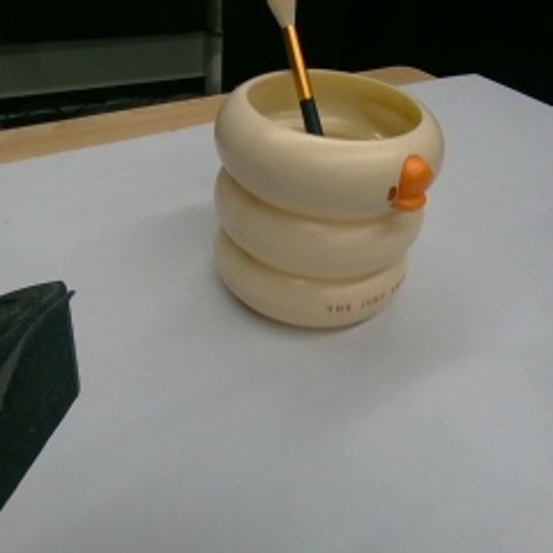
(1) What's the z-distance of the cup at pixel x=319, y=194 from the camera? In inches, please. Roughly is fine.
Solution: It's 8 in away.
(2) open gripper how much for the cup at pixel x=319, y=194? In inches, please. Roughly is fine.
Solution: It's about 4 in across.
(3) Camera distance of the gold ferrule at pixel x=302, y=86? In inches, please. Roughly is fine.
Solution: Estimated at 9 in.
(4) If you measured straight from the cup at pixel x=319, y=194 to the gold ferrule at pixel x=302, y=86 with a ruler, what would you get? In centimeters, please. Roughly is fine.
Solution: About 6 cm.
